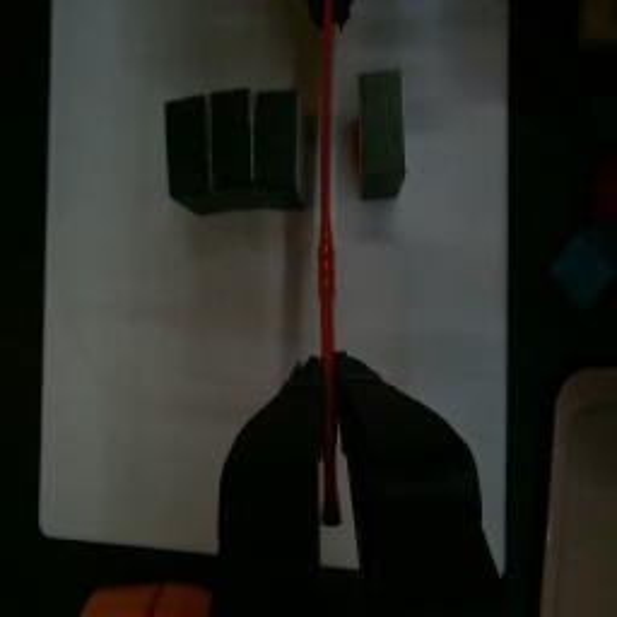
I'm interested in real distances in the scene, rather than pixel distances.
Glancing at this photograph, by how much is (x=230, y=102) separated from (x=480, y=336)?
0.493ft

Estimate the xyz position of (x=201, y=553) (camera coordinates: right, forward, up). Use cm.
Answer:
(-6.1, 20.7, -10.1)

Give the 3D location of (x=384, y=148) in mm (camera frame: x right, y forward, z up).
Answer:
(33, 170, 55)

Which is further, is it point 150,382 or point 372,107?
point 150,382

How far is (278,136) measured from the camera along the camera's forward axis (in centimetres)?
16.9

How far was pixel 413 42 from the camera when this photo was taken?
0.668 ft

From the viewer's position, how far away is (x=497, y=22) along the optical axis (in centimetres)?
19.9

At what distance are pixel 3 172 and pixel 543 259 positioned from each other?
12.30 inches

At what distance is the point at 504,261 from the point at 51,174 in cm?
26.2

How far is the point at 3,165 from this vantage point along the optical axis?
0.228 m

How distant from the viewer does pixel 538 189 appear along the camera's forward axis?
0.636 feet

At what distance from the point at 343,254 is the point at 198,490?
12.6cm

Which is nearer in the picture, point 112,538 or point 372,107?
point 372,107

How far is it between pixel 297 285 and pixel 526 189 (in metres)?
0.126

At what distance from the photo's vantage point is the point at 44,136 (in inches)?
8.90

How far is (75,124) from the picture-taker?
0.224 metres

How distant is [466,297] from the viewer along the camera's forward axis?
0.196 metres

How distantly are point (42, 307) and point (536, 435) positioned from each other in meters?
0.281

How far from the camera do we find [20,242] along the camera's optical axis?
8.86 inches

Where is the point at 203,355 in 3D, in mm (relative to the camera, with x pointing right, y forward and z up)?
(-60, 211, -19)

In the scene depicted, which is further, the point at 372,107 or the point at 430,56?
the point at 430,56
